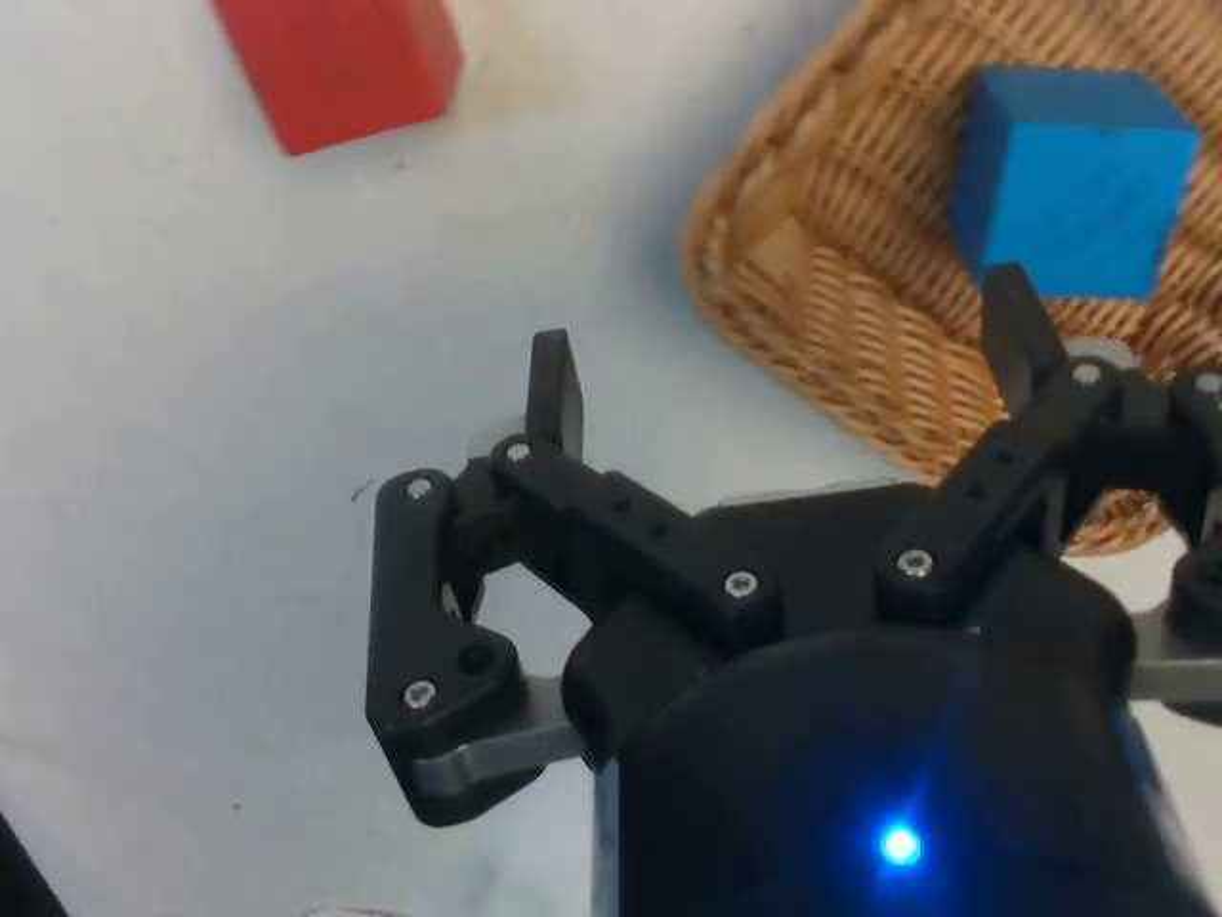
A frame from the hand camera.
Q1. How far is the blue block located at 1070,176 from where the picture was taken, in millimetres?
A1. about 309 mm

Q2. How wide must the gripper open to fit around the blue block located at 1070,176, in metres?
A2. about 0.067 m

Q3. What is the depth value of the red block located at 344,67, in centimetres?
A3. about 31.2 cm

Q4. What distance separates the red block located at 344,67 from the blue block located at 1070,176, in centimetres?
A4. about 19.4 cm

